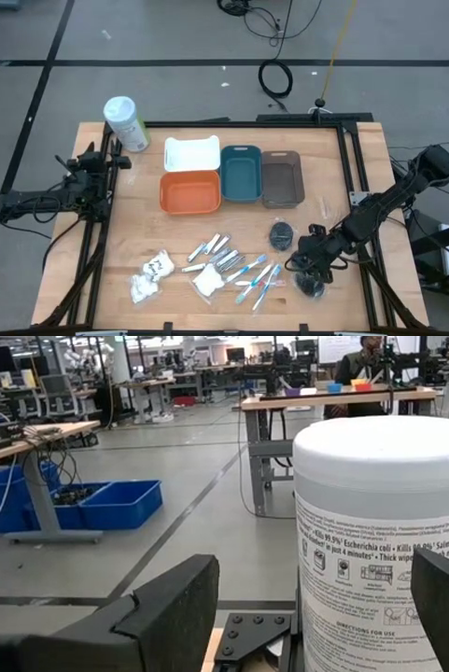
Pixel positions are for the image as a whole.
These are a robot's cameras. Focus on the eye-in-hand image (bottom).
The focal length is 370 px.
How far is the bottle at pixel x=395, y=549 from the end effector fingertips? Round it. 0.08 metres.
